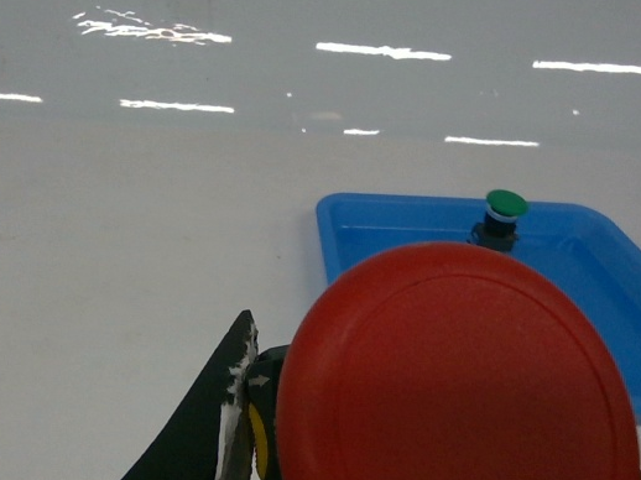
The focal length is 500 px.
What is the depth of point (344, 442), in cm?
6.2
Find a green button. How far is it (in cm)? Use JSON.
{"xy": [505, 208], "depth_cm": 45.8}
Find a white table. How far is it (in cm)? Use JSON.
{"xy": [88, 280], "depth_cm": 43.9}
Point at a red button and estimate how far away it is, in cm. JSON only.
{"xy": [458, 380], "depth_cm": 5.8}
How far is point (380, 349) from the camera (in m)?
0.064
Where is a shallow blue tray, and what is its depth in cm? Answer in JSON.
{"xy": [397, 219], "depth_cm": 53.5}
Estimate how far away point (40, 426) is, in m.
0.328
